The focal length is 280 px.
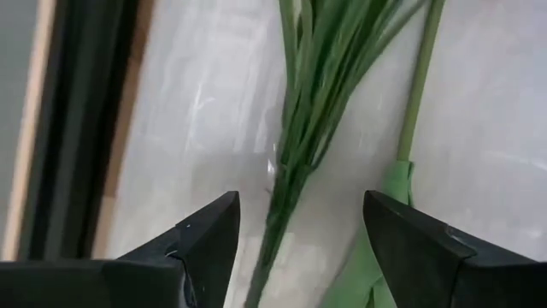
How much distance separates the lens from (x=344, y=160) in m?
0.108

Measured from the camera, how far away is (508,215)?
0.342ft

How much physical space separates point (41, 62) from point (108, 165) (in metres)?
0.046

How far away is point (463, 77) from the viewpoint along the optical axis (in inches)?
3.97

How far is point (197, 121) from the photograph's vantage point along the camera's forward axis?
11.2 cm

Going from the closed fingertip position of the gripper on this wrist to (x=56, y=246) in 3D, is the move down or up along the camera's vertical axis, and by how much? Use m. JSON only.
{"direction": "down", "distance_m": 0.019}

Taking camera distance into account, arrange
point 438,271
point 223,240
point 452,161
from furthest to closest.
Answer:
point 452,161 → point 223,240 → point 438,271

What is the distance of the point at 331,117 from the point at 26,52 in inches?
4.75

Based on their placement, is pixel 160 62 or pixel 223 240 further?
pixel 160 62

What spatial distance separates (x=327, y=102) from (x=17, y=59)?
4.80 inches

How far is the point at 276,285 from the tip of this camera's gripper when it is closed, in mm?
37

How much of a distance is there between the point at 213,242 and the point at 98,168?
75 mm

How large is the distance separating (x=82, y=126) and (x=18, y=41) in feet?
0.130

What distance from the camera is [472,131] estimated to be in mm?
103

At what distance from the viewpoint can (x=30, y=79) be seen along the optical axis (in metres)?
0.107

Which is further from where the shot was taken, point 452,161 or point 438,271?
point 452,161

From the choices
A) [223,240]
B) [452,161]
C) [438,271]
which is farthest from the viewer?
[452,161]

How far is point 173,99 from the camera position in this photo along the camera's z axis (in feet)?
0.369

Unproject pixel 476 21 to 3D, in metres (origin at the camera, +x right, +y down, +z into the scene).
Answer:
(0.072, -0.048, 0.098)

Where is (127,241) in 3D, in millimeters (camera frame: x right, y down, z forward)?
(-66, 37, 121)

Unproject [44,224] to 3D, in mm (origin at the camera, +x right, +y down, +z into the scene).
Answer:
(-97, 28, 114)

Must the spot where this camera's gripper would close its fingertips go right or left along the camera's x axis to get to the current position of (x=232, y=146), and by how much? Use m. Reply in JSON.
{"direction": "left", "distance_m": 0.028}

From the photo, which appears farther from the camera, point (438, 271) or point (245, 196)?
point (245, 196)

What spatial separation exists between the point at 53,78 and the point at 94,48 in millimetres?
20

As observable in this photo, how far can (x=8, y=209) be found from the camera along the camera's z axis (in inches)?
4.49

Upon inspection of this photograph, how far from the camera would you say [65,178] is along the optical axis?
0.368 feet

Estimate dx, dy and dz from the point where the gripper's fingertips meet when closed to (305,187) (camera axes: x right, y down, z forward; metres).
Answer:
(0.002, -0.007, 0.002)
